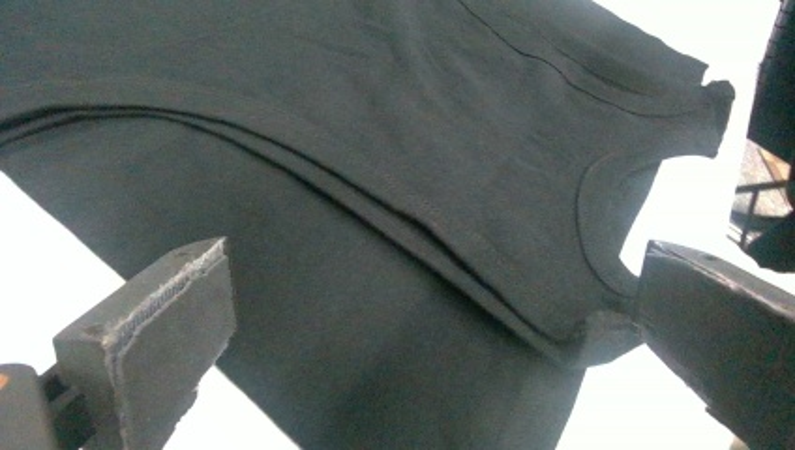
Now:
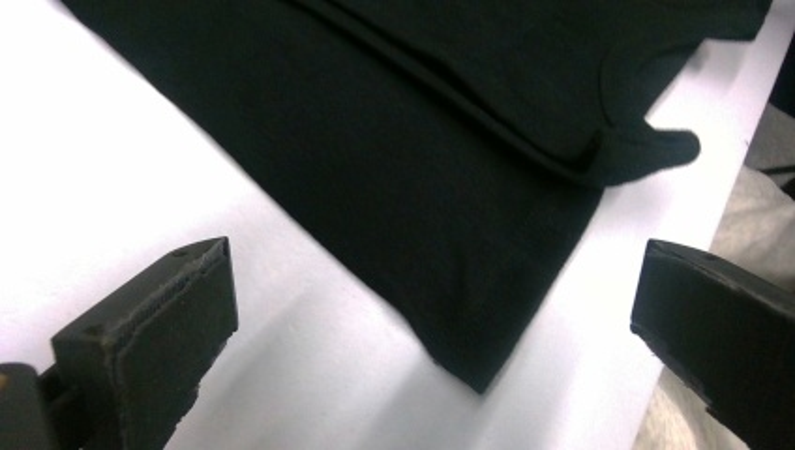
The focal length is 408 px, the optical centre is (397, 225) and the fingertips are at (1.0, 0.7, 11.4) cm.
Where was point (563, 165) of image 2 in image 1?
[550, 342]
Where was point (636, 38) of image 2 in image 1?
[610, 162]
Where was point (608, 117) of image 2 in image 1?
[588, 259]
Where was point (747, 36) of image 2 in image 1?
[710, 154]
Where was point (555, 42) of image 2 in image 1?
[533, 173]
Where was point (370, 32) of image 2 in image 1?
[348, 191]
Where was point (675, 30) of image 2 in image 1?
[646, 151]
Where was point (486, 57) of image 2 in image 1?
[466, 204]
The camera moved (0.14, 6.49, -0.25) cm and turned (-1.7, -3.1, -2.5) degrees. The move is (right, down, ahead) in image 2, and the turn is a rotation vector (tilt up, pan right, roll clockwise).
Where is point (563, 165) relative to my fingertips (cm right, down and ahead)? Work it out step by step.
In image 1: (550, 342)
Lens distortion: small
Without the rotation = (550, 342) rotated by (1.7, 3.1, 2.5) degrees = (569, 339)
Shift in y = 339 − 165 = 174 px
Pixels from centre = 339 − 225 = 114 px
Depth = (focal length × move down − pixels from centre × move ahead) / shift = (408 × 6.49 − 114 × (-0.25)) / 174 = (2647.92 − (-28.5)) / 174 = 2676.42 / 174 = 15.4 cm
Right of the camera = (x − centre x) × depth / focal length = (563 − 397) × 15.4 / 408 = 6.3 cm
Down from the camera = (y − centre y) × depth / focal length = (165 − 225) × 15.4 / 408 = -2.3 cm
Offset = (right, down, depth) − fingertips = (6.3, -2.3, 15.4) − (1.0, 0.7, 11.4) = (5.3, -3.0, 4.0) cm
Between the fingers? no
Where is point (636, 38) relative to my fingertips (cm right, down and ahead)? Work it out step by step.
In image 1: (610, 162)
Lens distortion: small
Without the rotation = (610, 162) rotated by (1.7, 3.1, 2.5) degrees = (643, 158)
Shift in y = 158 − 38 = 120 px
Pixels from centre = 158 − 225 = -67 px
Depth = (focal length × move down − pixels from centre × move ahead) / shift = (408 × 6.49 − (-67) × (-0.25)) / 120 = (2647.92 − 16.75) / 120 = 2631.17 / 120 = 21.9 cm
Right of the camera ≈ 13.0 cm
Down from the camera ≈ -10.1 cm
Offset = (right, down, depth) − fingertips = (13.0, -10.1, 21.9) − (1.0, 0.7, 11.4) = (12.0, -10.8, 10.5) cm
Between the fingers? no
